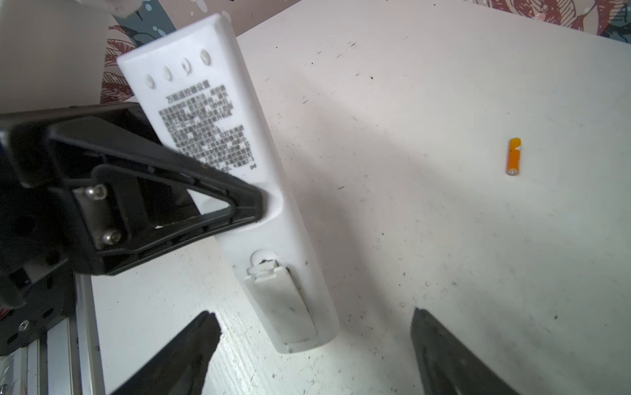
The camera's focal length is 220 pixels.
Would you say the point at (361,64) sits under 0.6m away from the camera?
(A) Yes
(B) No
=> (A) Yes
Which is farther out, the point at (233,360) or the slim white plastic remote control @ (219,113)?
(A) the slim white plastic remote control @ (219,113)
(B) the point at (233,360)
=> (B) the point at (233,360)
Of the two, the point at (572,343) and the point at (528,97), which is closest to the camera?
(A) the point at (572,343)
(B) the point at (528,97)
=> (A) the point at (572,343)
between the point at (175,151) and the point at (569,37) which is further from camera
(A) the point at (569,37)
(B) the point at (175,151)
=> (A) the point at (569,37)
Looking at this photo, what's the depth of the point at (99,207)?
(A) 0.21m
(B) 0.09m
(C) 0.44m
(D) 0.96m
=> (B) 0.09m
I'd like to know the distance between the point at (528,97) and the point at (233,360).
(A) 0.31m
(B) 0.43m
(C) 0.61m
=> (B) 0.43m
